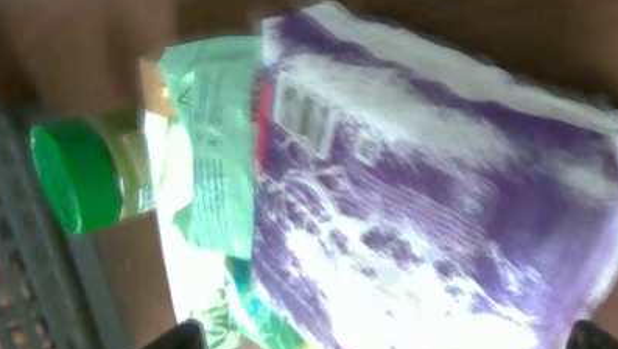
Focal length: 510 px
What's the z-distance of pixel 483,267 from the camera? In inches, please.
That's 5.2 inches.
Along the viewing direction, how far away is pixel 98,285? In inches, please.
Somewhere near 24.4 inches.
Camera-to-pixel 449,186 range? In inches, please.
Close to 5.3 inches.
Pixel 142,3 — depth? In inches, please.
Somewhere near 13.8 inches.
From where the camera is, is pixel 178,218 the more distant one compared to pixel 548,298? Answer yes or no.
Yes
